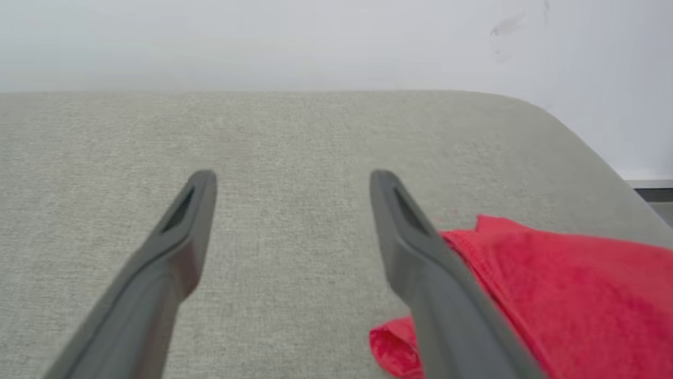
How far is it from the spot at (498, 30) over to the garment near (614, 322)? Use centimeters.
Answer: It comes to 49.6 centimeters.
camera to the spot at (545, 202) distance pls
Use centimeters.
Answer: I'd estimate 31.9 centimeters.
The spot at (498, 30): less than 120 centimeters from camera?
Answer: Yes
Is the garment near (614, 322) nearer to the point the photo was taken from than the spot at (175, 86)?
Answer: Yes
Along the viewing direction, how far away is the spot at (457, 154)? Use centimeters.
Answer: Roughly 35.5 centimeters from the viewpoint.
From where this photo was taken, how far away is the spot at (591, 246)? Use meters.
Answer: It's about 0.229 meters away.
